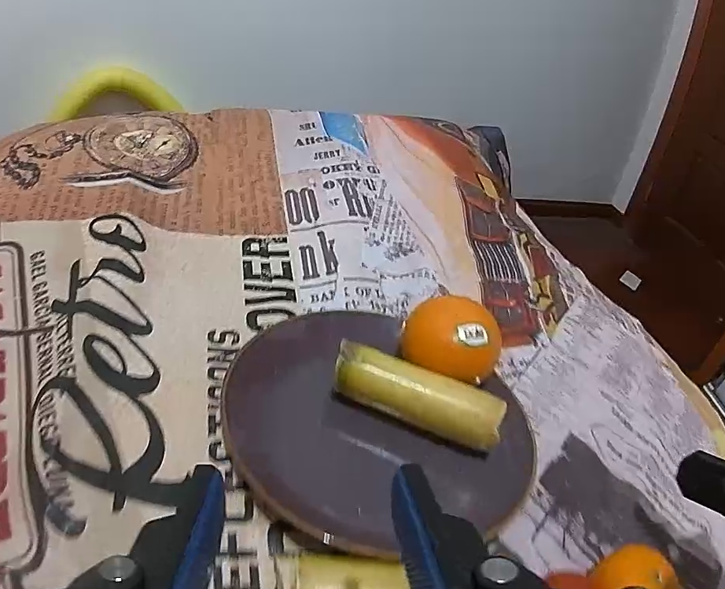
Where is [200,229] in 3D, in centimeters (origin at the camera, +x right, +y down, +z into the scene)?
(-14.6, -6.2, 42.4)

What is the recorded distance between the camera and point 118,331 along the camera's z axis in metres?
0.304

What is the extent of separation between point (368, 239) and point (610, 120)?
73.39 inches

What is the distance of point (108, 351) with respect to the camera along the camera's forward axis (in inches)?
11.37

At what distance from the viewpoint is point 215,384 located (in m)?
0.292

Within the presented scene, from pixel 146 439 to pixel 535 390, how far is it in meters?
0.271

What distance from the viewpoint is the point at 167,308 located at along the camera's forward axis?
34.3cm

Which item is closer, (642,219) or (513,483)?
(513,483)

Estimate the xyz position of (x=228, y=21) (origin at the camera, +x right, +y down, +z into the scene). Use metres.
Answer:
(-0.321, -0.718, 1.076)

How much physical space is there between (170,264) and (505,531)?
1.052 ft

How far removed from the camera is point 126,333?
12.12 inches

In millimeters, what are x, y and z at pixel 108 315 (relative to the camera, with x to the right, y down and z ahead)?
(-178, 11, 307)

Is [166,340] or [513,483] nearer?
[513,483]

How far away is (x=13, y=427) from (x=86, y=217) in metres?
0.214

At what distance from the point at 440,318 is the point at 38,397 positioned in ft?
0.858

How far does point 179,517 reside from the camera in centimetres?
8.7

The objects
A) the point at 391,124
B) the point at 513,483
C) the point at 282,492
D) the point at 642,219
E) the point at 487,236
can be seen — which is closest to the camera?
the point at 282,492

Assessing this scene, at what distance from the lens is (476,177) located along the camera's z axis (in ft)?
1.921

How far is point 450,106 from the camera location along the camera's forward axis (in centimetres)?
149.7

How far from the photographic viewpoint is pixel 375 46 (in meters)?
1.277

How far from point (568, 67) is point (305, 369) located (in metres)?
1.739

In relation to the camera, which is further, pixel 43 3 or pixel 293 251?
pixel 43 3

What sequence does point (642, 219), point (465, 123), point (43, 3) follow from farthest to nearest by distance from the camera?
point (642, 219) > point (465, 123) > point (43, 3)
